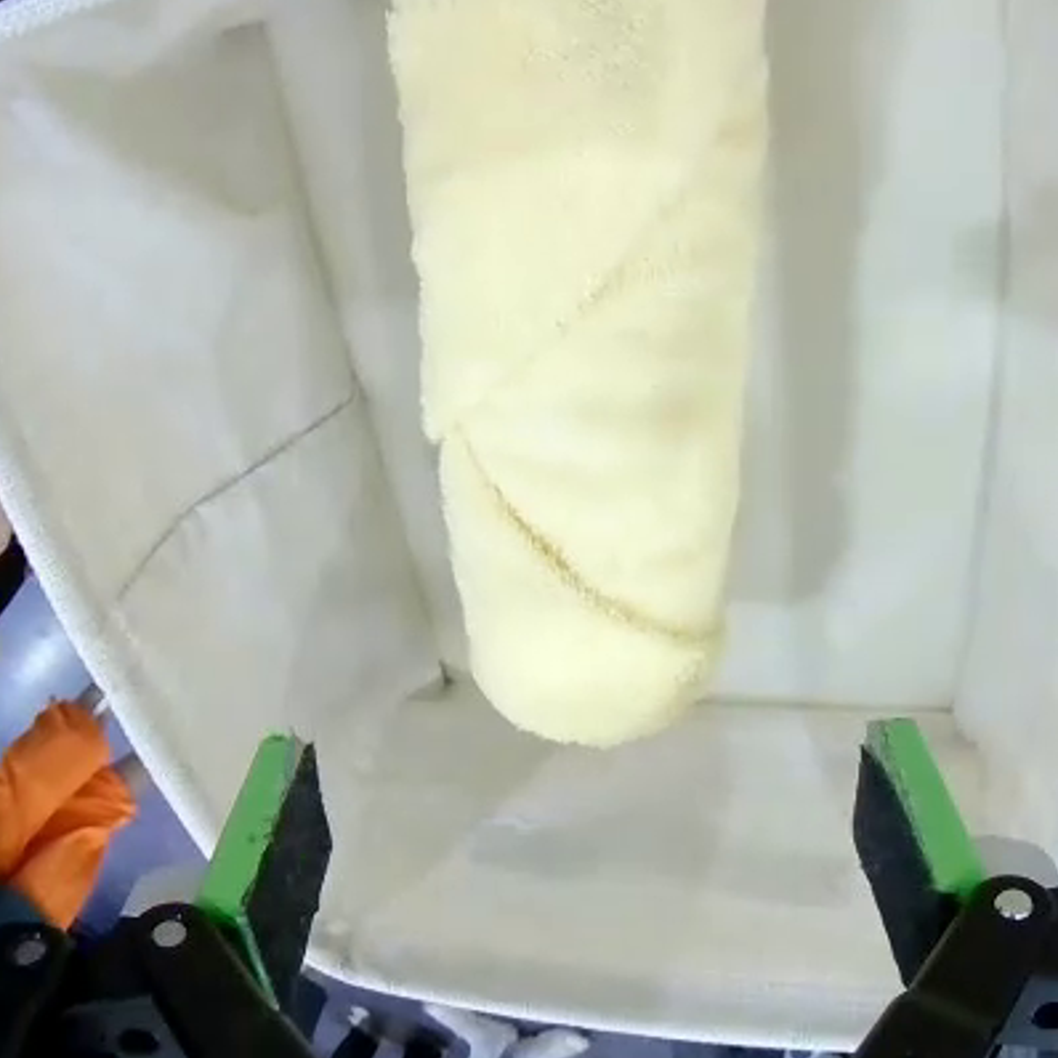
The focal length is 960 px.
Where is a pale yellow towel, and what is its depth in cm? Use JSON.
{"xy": [572, 38], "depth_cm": 16.9}
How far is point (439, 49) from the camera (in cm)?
17.5
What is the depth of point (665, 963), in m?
0.263
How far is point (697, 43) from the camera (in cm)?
17.5
